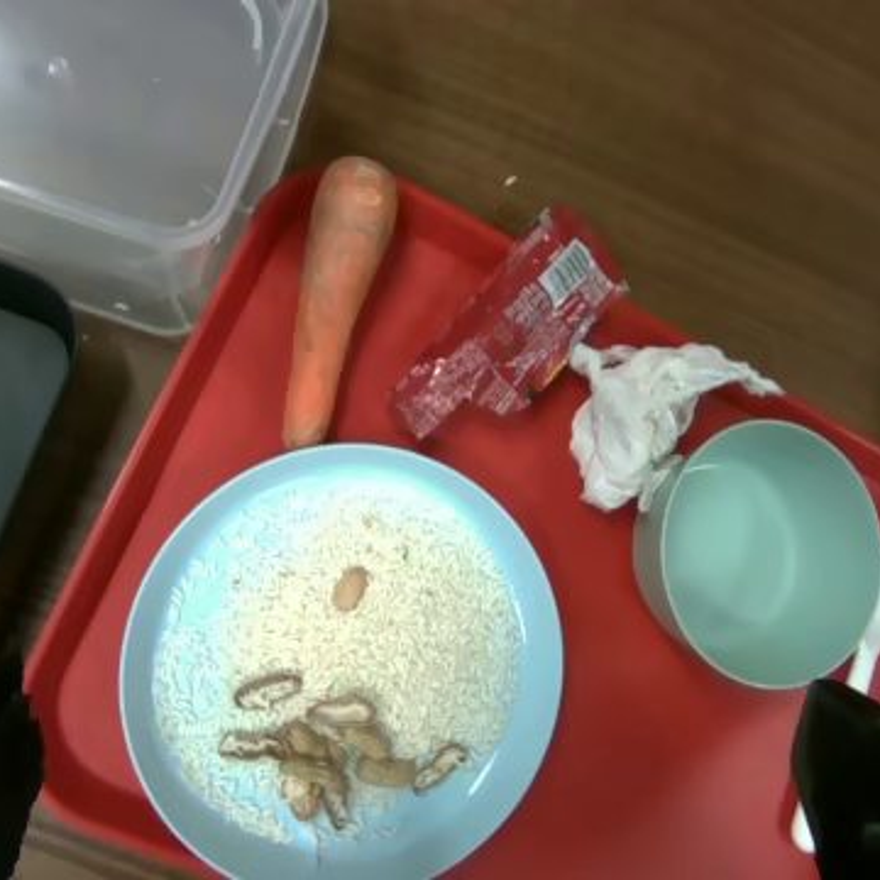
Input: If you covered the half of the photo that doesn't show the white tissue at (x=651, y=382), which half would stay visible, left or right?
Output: right
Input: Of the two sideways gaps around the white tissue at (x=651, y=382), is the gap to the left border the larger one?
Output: yes
